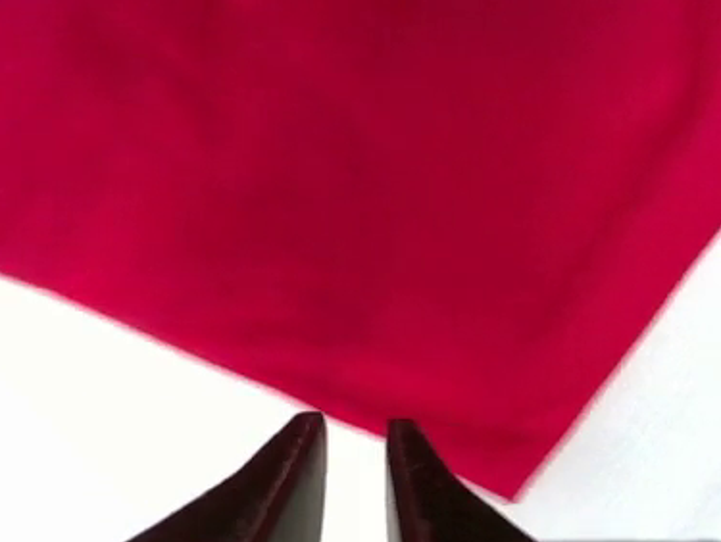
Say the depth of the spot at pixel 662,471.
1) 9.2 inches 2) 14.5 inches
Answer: 1
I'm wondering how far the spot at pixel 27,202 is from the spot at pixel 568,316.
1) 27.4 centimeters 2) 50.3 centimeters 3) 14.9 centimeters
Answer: 3
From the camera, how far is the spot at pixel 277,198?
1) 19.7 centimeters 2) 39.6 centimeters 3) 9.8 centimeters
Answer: 1
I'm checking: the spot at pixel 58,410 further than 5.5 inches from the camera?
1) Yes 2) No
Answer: 1
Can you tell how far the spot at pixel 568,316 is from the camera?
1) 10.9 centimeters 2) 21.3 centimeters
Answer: 2
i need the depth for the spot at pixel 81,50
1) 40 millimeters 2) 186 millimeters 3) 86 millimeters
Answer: 2
